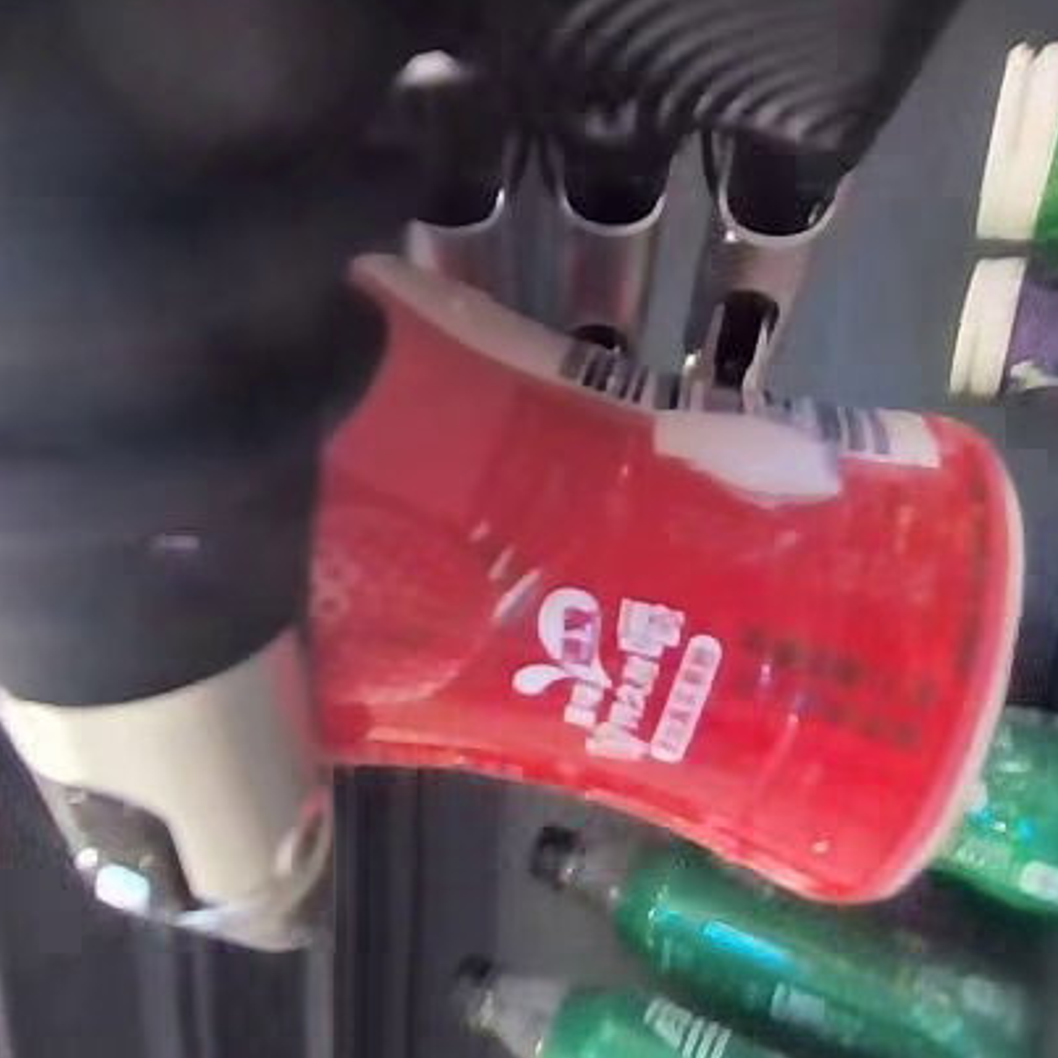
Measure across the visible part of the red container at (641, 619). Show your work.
True size ≈ 4.6 cm
Edges: (590, 797), (700, 414)
Size in the image = √((700 − 590)² + (797 − 414)²) = 398 px
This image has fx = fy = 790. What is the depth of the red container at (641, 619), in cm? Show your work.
Distance from the camera = focal length × true size ÷ size in the image = 790 × 4.6 ÷ 398 = 9.1 cm
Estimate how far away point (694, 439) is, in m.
0.085
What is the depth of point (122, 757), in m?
0.063
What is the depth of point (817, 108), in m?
0.074
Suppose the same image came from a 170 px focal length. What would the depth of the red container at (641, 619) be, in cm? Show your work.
Distance from the camera = focal length × true size ÷ size in the image = 170 × 4.6 ÷ 398 = 2.0 cm
